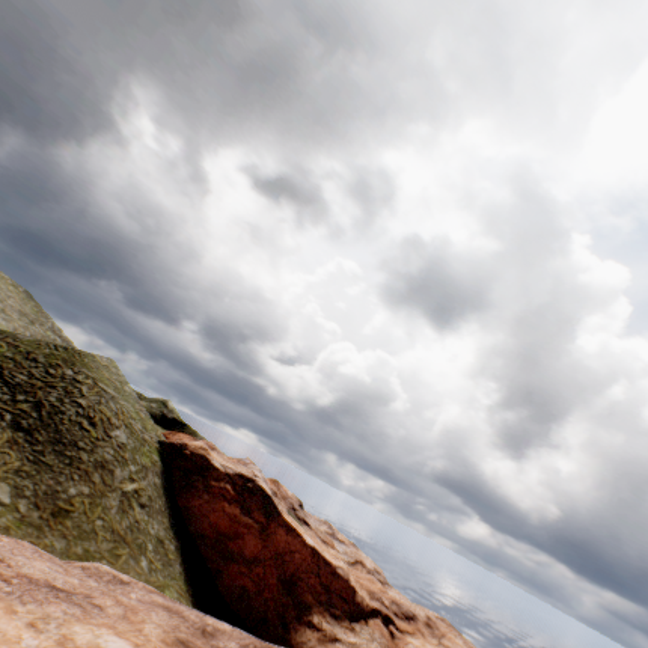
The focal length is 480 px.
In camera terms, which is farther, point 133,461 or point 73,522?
point 133,461

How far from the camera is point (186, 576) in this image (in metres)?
34.0

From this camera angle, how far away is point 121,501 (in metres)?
33.4

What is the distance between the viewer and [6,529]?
82.6ft

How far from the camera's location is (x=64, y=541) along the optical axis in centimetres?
2720

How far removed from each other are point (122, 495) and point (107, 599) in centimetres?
1169

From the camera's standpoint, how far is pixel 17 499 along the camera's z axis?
27.5 metres

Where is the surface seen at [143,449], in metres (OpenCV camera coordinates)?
(-14.80, 10.73, 39.62)

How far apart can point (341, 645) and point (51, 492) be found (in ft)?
82.7

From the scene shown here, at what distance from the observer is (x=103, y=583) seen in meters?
24.1

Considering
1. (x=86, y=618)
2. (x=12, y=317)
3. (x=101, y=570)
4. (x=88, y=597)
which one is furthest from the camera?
(x=12, y=317)

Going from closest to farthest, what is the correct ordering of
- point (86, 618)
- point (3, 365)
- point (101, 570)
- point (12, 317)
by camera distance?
point (86, 618) < point (101, 570) < point (3, 365) < point (12, 317)

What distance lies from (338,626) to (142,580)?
18952 mm

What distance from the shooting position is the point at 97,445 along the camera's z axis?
3512cm

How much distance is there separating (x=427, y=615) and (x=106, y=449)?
39.7m

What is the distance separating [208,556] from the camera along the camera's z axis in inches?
1503

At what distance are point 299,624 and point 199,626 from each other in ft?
47.0

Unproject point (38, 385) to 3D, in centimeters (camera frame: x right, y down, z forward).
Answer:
(-2073, 482, 3603)

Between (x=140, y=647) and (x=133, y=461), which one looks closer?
(x=140, y=647)

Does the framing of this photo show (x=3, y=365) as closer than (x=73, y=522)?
No

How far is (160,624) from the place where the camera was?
75.7 feet

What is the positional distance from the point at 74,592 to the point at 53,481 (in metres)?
10.1

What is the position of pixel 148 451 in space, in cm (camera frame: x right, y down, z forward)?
(-1464, 1102, 4018)
